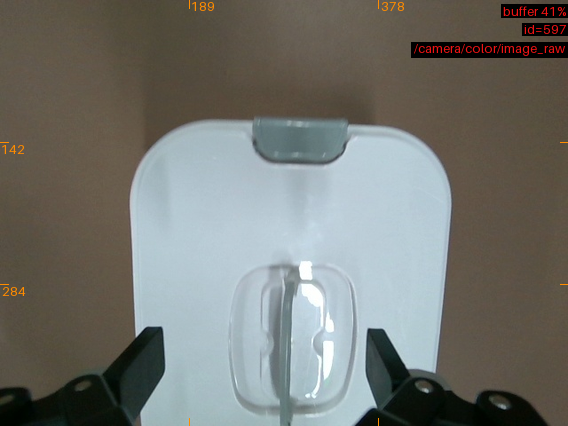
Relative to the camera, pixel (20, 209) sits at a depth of 39.2cm.
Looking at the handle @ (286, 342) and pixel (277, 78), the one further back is pixel (277, 78).
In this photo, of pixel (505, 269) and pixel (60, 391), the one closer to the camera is pixel (60, 391).
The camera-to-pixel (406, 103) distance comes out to 39.2cm.
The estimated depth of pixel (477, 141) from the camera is 40.2cm.
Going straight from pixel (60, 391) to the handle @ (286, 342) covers 17.2cm.
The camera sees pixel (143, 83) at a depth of 37.7cm.
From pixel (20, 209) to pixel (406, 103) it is 46.0cm.
